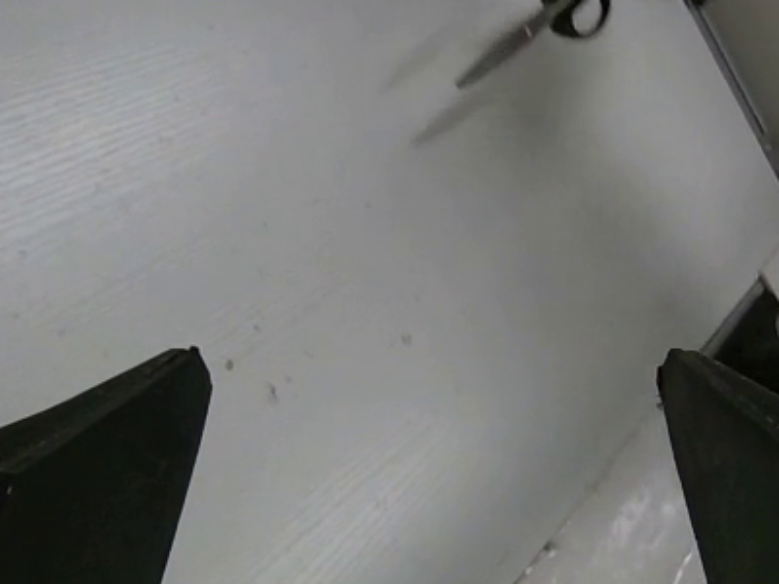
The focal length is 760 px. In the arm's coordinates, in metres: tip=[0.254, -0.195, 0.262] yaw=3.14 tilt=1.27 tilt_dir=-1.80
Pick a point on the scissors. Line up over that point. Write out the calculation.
Scissors: pixel (559, 8)
Going straight down, the gripper lands at: (130, 458)
Offset right in the picture: about 0.222 m
Offset up in the picture: about 0.299 m
Picture right, in the arm's axes = (cos(yaw), sin(yaw)) = (cos(3.14), sin(3.14)) = (-1.000, 0.002)
Picture up, in the arm's axes = (-sin(yaw), cos(yaw)) = (-0.002, -1.000)
Move = offset right * picture right + offset up * picture up = 0.222 * (-1.000, 0.002) + 0.299 * (-0.002, -1.000) = (-0.223, -0.299) m
Goal = tip + move = (0.254, -0.195) + (-0.223, -0.299) = (0.031, -0.494) m
Distance to move = sqrt((-0.223)^2 + (-0.299)^2) = 0.373 m
Lined up before moving (within 0.02 m)? 0.373 >= 0.02, so no
